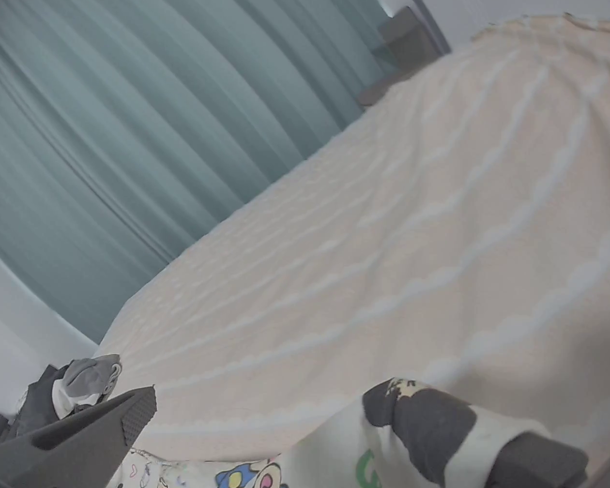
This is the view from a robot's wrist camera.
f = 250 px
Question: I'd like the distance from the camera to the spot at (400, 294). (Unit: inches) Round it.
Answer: 9

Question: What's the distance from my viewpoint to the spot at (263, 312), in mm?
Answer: 333

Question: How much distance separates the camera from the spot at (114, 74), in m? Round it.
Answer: 0.88

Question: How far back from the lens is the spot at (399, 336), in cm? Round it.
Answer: 19

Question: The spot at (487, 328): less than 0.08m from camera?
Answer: No

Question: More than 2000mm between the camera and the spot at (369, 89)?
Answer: No

